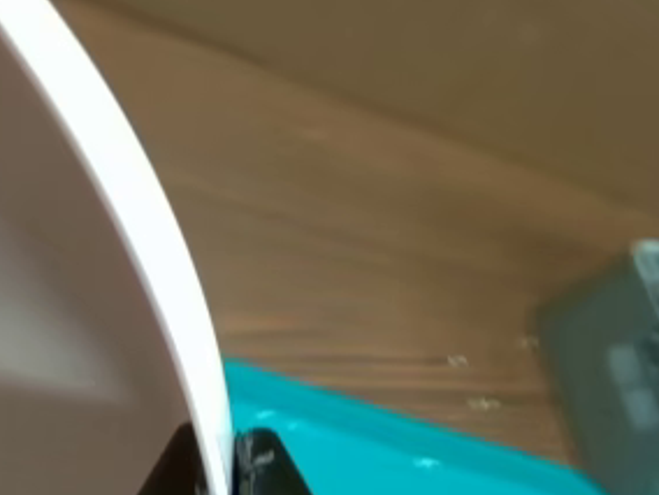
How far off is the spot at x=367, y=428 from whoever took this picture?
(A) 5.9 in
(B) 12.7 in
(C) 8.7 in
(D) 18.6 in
D
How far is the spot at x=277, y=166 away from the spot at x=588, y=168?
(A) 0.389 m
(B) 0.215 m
A
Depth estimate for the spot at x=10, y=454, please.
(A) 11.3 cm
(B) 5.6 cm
A
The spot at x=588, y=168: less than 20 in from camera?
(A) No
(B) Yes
A
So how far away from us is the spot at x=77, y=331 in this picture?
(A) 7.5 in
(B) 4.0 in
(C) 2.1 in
B
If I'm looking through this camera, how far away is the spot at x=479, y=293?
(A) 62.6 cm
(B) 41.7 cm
A
